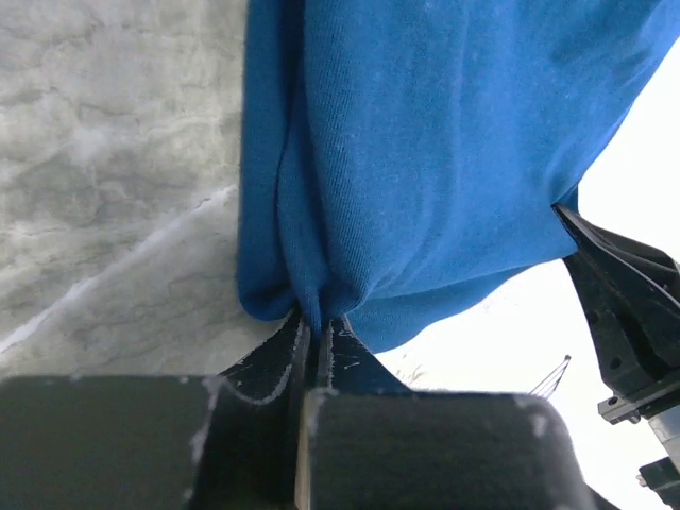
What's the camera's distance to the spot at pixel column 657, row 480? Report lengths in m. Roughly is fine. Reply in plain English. The spot at pixel column 657, row 480 is at a depth of 0.16m.
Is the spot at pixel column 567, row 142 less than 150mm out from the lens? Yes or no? no
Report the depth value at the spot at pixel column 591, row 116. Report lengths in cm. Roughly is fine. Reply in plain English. In this image, the depth of the spot at pixel column 591, row 116 is roughly 23cm.
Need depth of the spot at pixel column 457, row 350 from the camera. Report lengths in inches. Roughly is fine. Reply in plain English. The spot at pixel column 457, row 350 is at a depth of 11in.
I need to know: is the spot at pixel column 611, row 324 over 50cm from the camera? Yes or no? no
